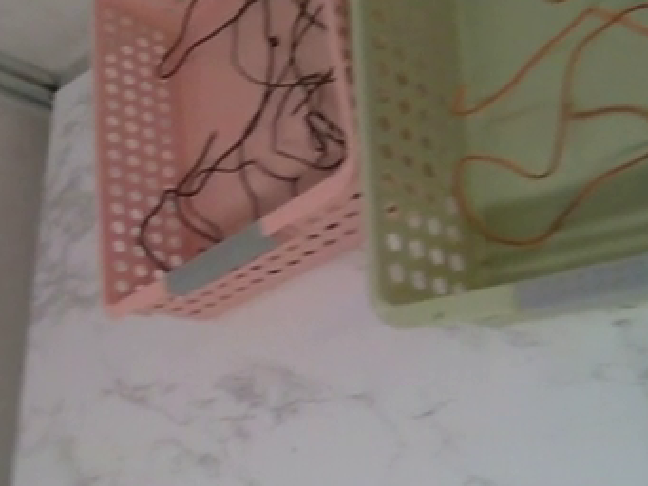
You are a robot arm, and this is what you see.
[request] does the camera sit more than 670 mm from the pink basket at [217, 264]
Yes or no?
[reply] no
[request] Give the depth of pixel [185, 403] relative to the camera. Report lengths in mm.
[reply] ~518 mm
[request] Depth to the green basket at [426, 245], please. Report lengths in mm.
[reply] ~359 mm
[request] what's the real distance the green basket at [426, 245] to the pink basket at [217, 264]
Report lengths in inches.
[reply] ~4.6 in
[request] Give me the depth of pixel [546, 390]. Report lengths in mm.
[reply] ~355 mm
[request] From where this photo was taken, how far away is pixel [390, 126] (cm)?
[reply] ~36.5 cm
